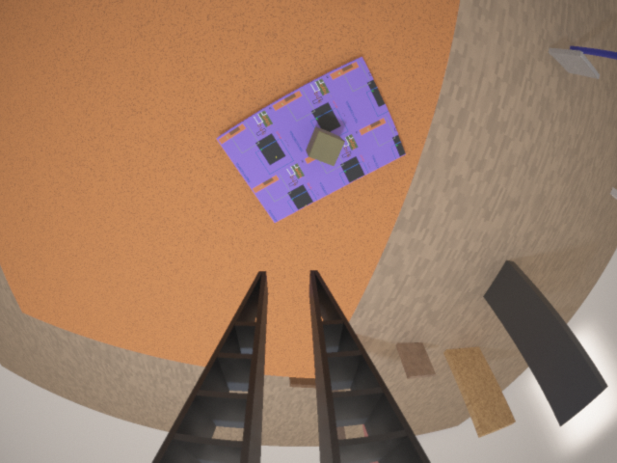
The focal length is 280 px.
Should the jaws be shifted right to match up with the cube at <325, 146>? Yes
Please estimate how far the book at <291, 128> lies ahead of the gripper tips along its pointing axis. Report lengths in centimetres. 28.8 cm
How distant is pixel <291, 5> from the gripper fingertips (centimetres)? 34.8 cm
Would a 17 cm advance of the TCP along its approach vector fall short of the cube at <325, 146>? Yes
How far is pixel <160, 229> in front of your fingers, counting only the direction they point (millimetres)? 292 mm
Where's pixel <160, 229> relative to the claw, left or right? Left
